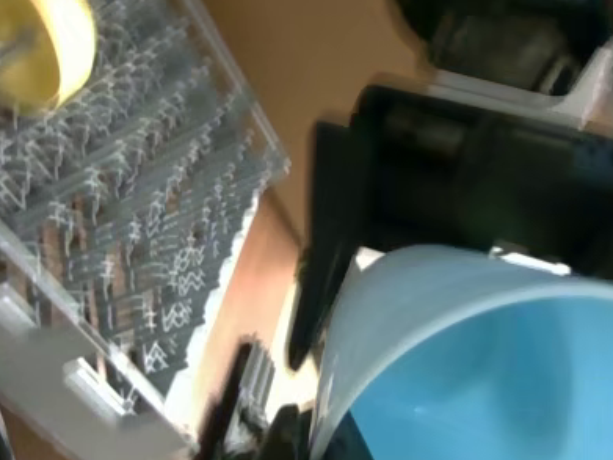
[INFO] foreground pick, the spot at 515,118 vs the spot at 193,352: The spot at 515,118
[INFO] line length the spot at 515,118 to the spot at 102,446: 0.37 m
[INFO] distance from camera to the spot at 102,446: 0.38 m
[INFO] the spot at 369,18 depth from viewpoint: 0.74 m
[INFO] the spot at 355,140 depth from viewpoint: 0.16 m
[INFO] the spot at 91,29 camera range: 0.40 m
[INFO] depth to the spot at 47,284: 0.31 m
[INFO] 3D distance between the spot at 193,352 and the spot at 355,140: 0.40 m
